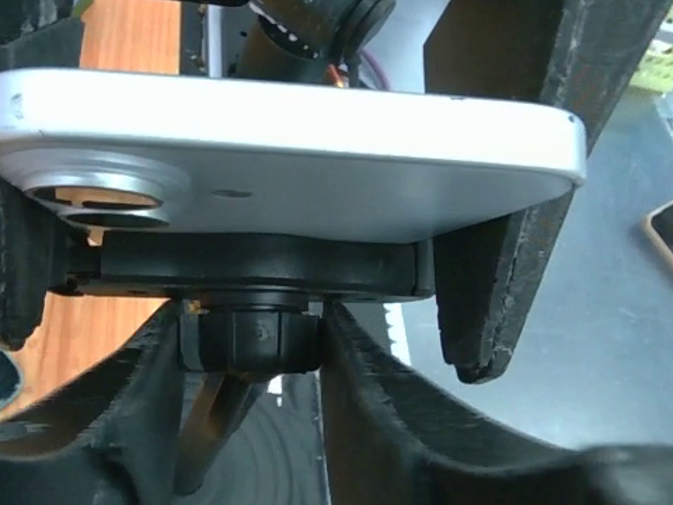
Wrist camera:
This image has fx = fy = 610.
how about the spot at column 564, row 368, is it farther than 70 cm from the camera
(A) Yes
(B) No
B
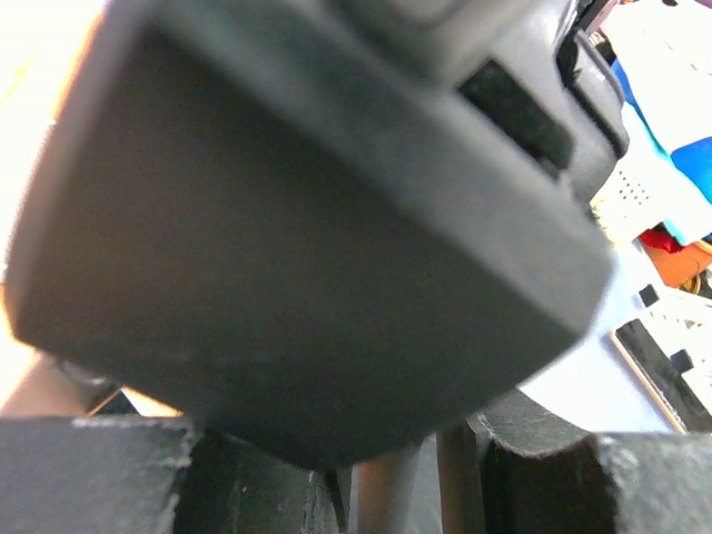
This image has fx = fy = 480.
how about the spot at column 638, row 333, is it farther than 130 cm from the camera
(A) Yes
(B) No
B
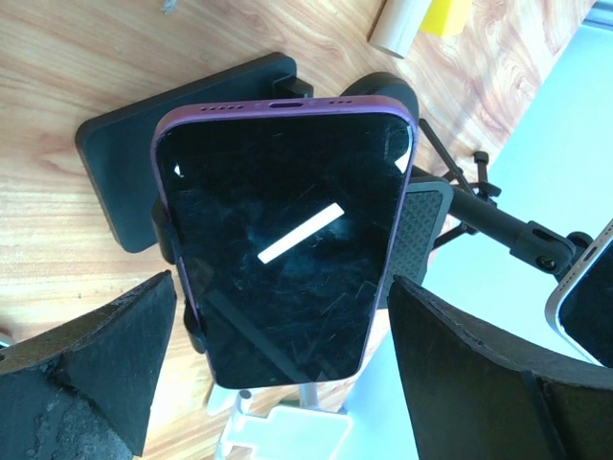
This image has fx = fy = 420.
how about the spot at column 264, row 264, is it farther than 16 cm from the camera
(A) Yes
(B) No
B
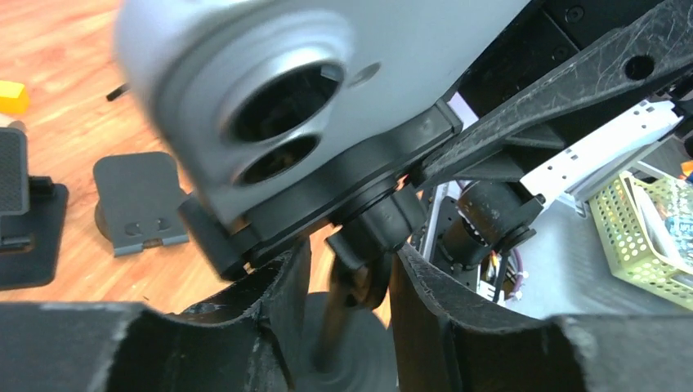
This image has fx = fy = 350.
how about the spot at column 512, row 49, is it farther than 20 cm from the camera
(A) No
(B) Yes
A
